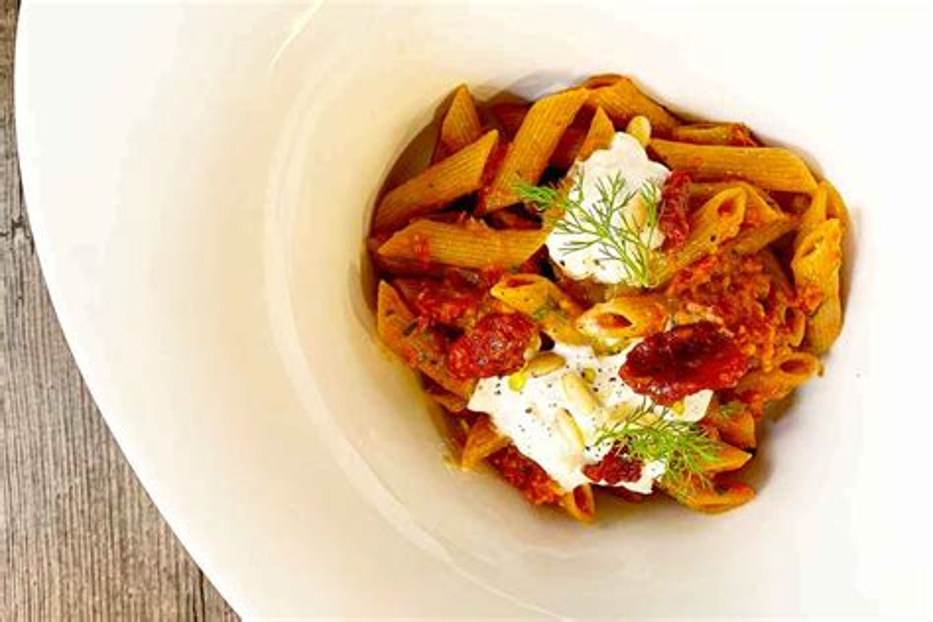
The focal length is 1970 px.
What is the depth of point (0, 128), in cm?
65.3
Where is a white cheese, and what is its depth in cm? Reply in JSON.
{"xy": [569, 422], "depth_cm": 59.1}
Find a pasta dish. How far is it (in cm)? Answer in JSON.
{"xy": [607, 292], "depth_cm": 59.7}
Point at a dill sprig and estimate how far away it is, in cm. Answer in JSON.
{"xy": [605, 221], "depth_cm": 58.0}
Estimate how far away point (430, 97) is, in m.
0.601
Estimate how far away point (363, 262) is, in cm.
60.2
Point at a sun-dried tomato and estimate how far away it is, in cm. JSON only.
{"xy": [684, 363], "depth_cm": 58.2}
